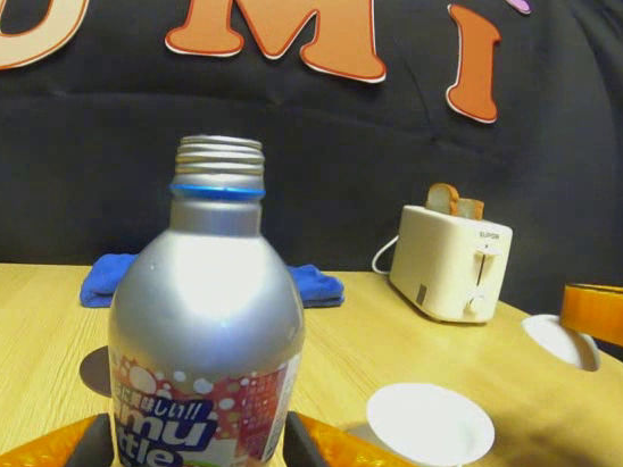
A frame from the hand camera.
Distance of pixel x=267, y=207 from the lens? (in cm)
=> 57.4
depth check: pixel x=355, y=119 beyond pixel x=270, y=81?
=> yes
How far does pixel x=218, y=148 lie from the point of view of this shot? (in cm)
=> 10.0
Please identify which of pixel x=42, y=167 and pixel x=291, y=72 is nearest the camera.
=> pixel x=42, y=167
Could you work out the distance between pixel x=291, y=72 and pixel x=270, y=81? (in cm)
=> 4.2
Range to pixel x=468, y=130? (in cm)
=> 66.2
